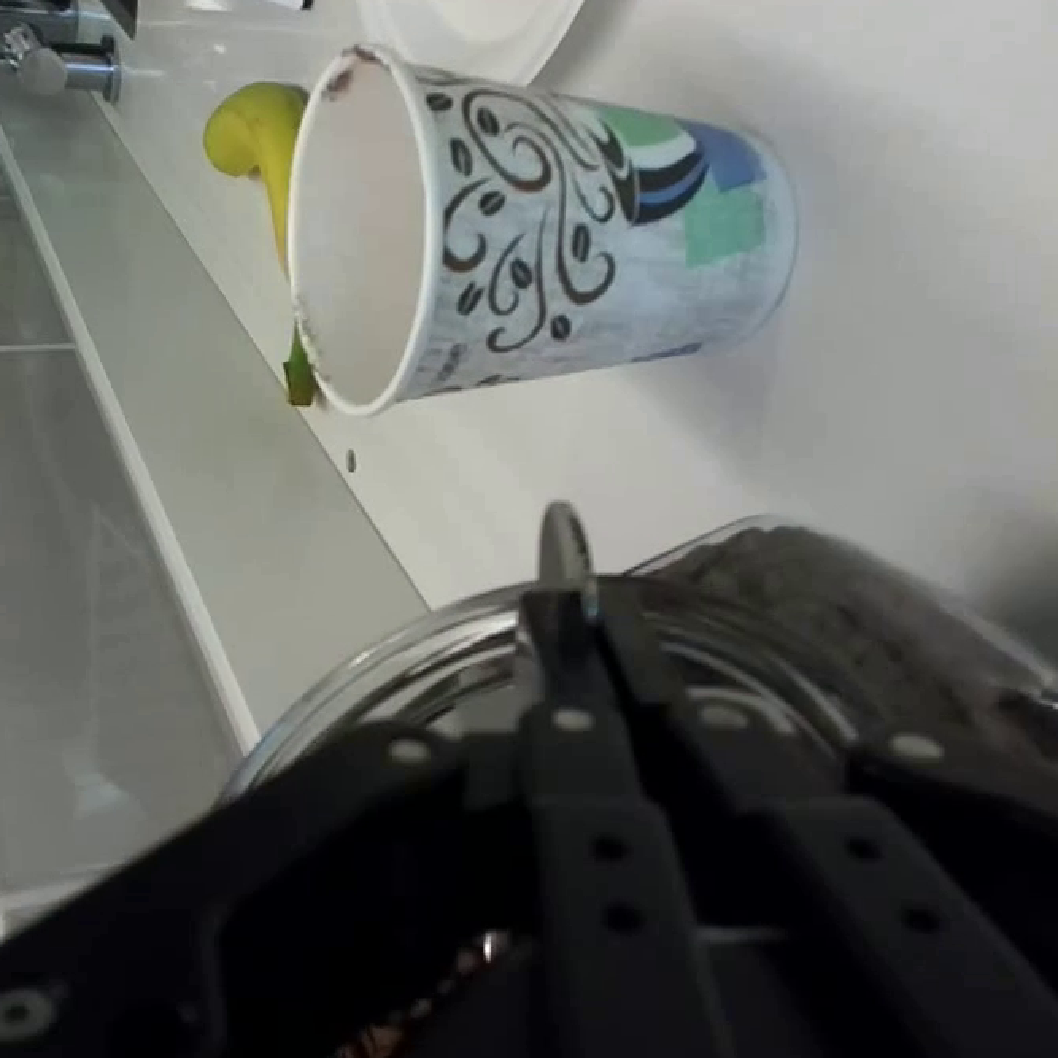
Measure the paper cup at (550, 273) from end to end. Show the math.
True size ≈ 13.1 cm
Endpoints: (290, 212), (762, 323)
Apparent size = √((762 - 290)² + (323 - 212)²) = 485 px
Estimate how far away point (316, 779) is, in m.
0.116
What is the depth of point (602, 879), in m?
0.094
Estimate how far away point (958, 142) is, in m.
0.258
